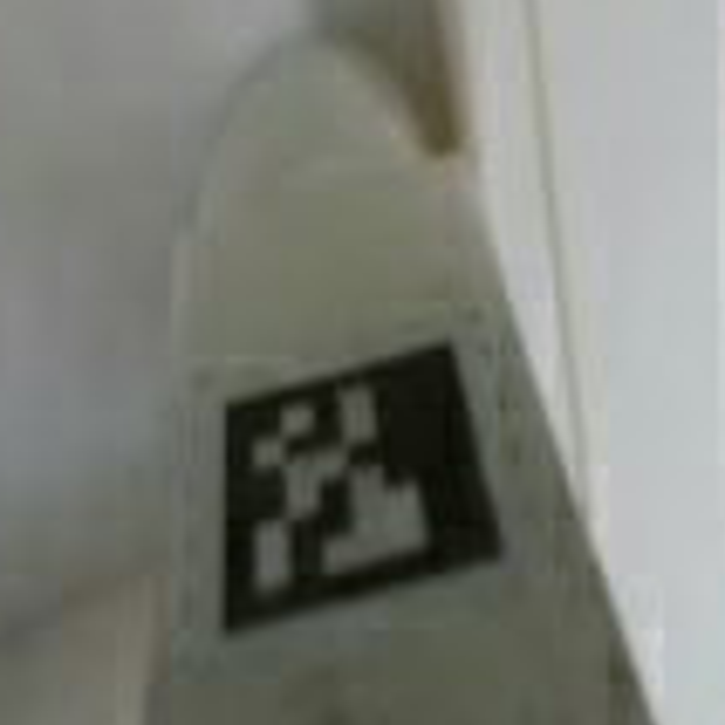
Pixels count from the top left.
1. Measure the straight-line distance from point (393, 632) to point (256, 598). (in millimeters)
The distance is about 11 mm.
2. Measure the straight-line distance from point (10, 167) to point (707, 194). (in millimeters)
The distance is about 87 mm.
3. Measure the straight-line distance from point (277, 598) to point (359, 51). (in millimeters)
The distance is about 69 mm.
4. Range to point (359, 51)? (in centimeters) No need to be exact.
About 14 cm from the camera.
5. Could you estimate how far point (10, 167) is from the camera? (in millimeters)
140 mm.
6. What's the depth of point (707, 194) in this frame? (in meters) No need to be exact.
Roughly 0.12 m from the viewpoint.
